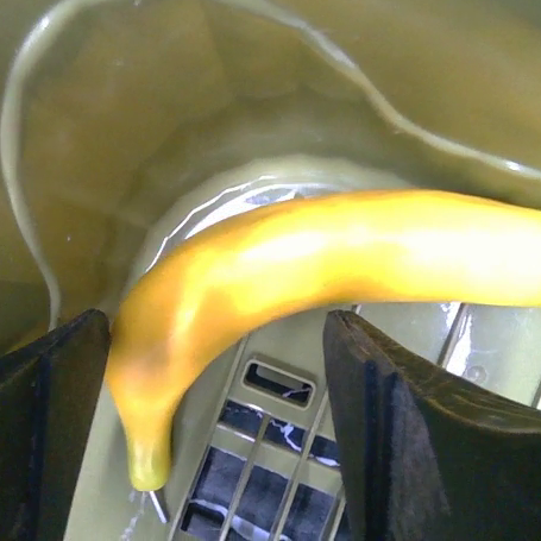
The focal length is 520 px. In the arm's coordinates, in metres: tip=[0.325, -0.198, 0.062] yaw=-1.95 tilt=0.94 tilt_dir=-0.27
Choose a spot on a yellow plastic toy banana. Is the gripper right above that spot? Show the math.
Yellow plastic toy banana: pixel (377, 244)
Where the gripper would land: (214, 320)
Gap right in the image ~ 0.044 m
Gap up in the image ~ 0.021 m
Image right, in the arm's axes = (cos(yaw), sin(yaw)) = (cos(-1.95), sin(-1.95)) = (-0.370, -0.929)
Image up, in the arm's axes = (-sin(yaw), cos(yaw)) = (0.929, -0.370)
Move = gap right * image right + gap up * image up = 0.044 * (-0.370, -0.929) + 0.021 * (0.929, -0.370) = (0.003, -0.049) m
Target = tip + move = (0.325, -0.198) + (0.003, -0.049) = (0.328, -0.247) m
Distance to move = sqrt(0.003**2 + (-0.049)**2) = 0.049 m
Lined up (within 0.02 m)? 0.049 >= 0.02, so no
